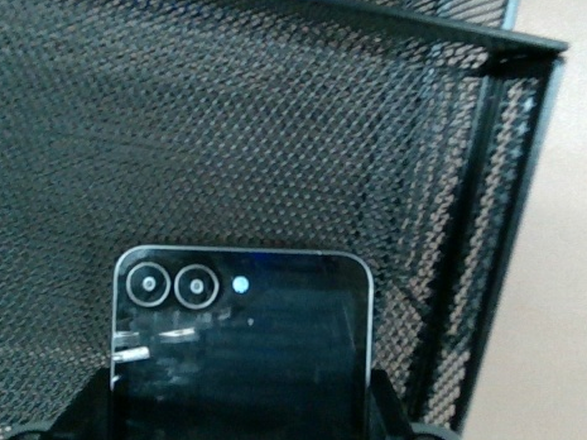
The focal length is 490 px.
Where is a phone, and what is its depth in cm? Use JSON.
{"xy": [243, 347], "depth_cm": 14.0}
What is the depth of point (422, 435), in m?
0.11
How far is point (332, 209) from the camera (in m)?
0.27
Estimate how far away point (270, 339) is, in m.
0.14
